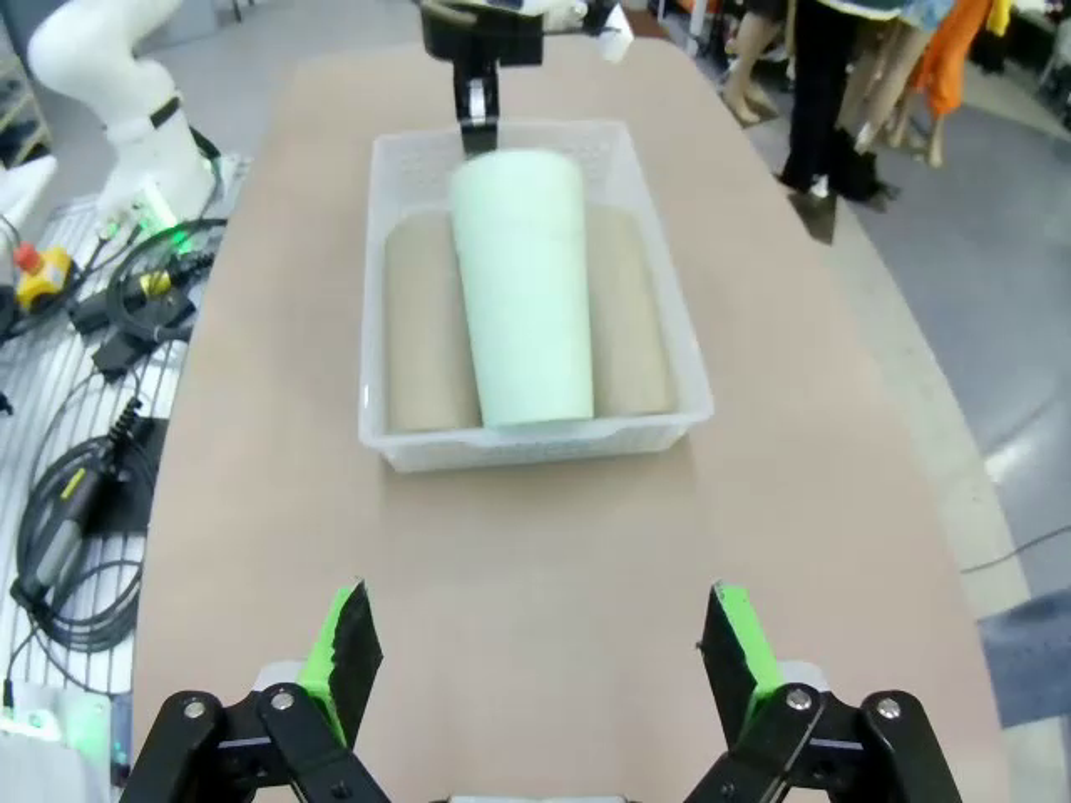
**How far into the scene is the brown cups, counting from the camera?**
37.0 centimetres.

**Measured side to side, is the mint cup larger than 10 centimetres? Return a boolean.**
false

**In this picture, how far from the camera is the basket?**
34.8 centimetres from the camera.

